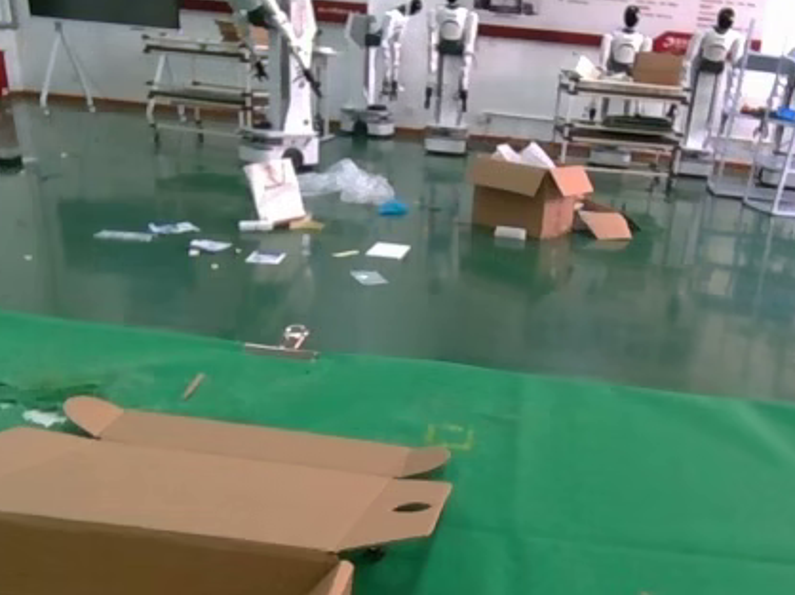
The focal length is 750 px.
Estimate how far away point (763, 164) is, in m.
5.486
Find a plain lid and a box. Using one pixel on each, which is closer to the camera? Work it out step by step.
Plain lid: at (101, 419), depth ≈ 58.1 cm
Box: at (84, 594), depth ≈ 40.2 cm
Depths: 40.2 < 58.1
Closer: box
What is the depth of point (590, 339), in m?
3.108
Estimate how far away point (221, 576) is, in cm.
39.5
